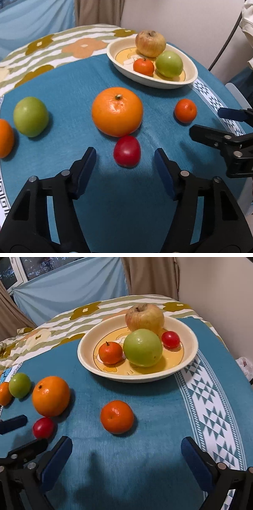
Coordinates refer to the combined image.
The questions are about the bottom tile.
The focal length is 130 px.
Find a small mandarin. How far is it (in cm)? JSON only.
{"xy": [116, 417], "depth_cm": 13.0}
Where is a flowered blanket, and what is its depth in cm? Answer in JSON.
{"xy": [45, 329], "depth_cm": 82.4}
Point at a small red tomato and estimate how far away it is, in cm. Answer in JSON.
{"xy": [43, 427], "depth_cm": 14.2}
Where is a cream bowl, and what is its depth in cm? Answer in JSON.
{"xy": [83, 358], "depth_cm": 17.9}
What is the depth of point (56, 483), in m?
0.124
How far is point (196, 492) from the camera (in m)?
0.100
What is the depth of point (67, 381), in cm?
20.8
